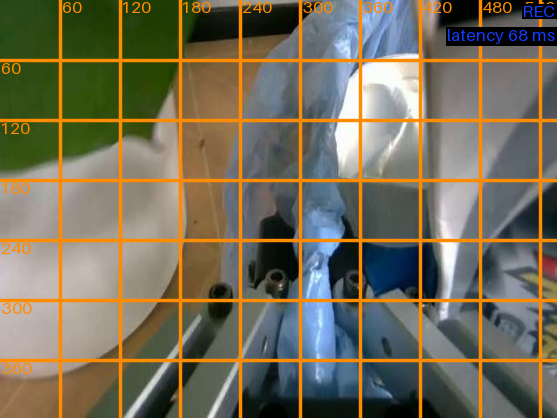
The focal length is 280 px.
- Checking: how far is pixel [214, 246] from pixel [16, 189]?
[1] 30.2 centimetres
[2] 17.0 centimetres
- [1]
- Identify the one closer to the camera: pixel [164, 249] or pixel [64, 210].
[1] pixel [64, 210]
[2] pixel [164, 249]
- [1]
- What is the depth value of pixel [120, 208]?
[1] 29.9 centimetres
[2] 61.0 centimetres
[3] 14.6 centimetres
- [1]
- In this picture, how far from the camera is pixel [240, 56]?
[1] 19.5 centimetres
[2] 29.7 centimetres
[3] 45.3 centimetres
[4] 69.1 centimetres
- [4]
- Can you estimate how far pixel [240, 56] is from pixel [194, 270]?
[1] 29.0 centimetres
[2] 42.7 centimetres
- [2]
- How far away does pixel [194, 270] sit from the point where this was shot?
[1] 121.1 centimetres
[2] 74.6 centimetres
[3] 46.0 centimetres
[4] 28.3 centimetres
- [3]
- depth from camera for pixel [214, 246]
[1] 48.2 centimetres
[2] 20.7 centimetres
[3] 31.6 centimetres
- [1]
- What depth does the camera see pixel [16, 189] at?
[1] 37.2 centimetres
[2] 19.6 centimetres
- [2]
